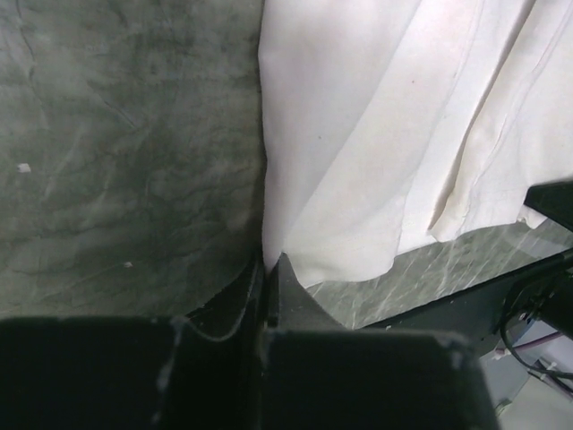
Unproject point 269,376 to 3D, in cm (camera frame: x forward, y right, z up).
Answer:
(3.1, -0.1, -1.4)

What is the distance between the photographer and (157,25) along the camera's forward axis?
0.092m

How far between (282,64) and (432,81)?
73mm

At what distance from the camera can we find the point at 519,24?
16.4cm

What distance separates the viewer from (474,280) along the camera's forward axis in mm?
302

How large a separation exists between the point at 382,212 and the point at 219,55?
101 millimetres

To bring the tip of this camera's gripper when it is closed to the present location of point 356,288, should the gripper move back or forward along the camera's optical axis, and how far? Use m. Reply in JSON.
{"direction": "forward", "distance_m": 0.057}

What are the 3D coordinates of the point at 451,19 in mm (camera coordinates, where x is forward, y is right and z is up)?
(136, 65, 78)

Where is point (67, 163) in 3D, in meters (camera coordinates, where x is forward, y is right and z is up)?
(0.097, -0.061, 0.015)

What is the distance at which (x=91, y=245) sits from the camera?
11.1 centimetres

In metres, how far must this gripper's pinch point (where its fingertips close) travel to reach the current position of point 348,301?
0.081

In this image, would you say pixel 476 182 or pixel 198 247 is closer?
pixel 198 247

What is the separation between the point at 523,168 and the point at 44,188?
0.855 feet

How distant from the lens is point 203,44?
100mm

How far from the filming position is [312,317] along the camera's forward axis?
80mm

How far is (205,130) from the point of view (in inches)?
4.45

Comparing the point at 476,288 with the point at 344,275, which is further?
the point at 476,288

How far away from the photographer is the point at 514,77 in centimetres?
17.2

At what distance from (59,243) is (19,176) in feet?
0.077

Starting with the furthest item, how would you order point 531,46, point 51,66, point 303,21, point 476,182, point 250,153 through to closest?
point 476,182 > point 531,46 > point 250,153 > point 303,21 > point 51,66

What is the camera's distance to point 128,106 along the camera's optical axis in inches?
3.85

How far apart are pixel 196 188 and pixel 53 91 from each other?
4.9cm

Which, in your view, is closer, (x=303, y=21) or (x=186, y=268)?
(x=303, y=21)

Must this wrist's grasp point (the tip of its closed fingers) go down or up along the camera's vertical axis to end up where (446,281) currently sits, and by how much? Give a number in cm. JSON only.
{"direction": "down", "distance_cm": 3.2}

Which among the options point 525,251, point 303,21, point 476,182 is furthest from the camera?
point 525,251

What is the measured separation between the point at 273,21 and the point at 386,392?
0.105 m

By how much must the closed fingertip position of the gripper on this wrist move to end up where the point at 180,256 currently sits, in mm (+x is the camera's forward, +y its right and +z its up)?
(-18, -33, 3)
